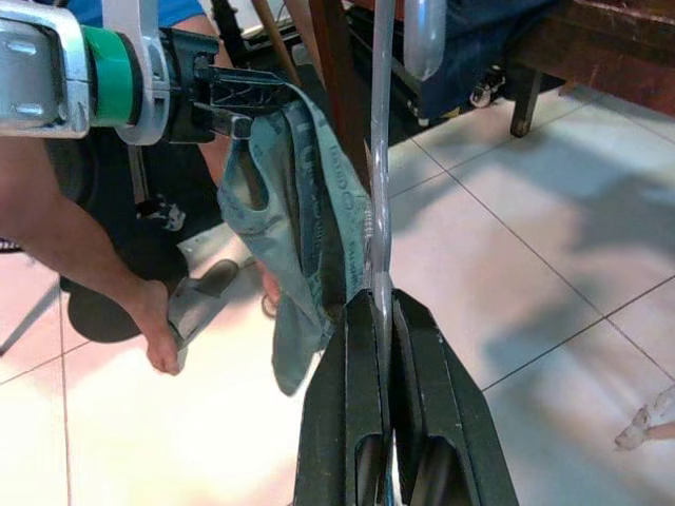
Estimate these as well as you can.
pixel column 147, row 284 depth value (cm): 86.6
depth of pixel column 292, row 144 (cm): 28.2
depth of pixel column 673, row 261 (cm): 89.9
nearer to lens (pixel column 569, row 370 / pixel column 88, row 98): pixel column 88, row 98
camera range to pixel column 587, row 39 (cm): 34.7
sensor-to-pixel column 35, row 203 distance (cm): 58.8
